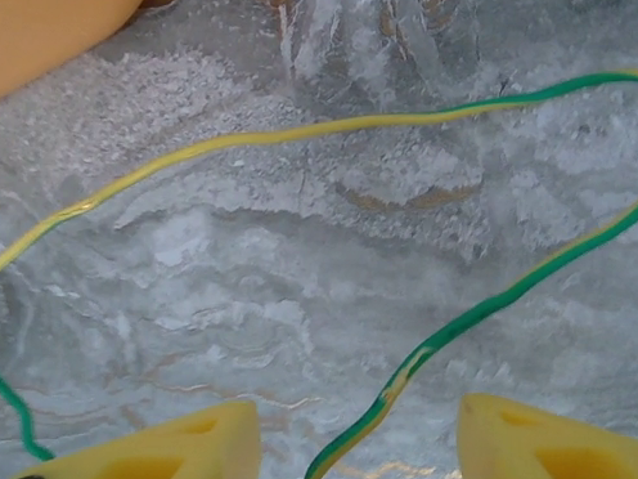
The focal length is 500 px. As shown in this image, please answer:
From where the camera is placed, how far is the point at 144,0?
16.8cm

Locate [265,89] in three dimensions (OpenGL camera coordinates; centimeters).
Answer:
(-1.6, 4.5, -15.0)

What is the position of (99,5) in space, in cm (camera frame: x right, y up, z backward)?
(-6.6, 7.1, -15.5)

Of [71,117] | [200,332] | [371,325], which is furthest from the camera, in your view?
[71,117]

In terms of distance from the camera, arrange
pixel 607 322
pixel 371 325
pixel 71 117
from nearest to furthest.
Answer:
pixel 607 322, pixel 371 325, pixel 71 117

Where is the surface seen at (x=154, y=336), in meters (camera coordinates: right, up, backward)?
(-0.053, -0.031, -0.166)

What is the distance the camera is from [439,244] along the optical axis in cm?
13.0

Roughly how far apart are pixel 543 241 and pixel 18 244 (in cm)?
18.0

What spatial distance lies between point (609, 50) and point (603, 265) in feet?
0.168

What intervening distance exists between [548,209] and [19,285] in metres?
0.182

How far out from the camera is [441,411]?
0.425ft

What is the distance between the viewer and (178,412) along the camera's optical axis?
0.162 metres

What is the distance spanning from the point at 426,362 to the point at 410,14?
93 millimetres

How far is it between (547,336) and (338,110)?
81 millimetres

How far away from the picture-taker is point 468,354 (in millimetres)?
127

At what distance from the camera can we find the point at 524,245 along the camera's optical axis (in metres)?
0.121

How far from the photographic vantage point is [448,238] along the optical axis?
0.129m

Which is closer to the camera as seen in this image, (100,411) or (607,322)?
(607,322)

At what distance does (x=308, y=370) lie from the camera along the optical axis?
0.145 meters

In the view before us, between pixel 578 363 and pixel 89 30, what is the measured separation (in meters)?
0.173

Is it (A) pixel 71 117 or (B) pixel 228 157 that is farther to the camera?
(A) pixel 71 117

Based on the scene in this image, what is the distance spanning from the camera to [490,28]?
125mm

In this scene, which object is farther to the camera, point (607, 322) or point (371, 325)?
point (371, 325)
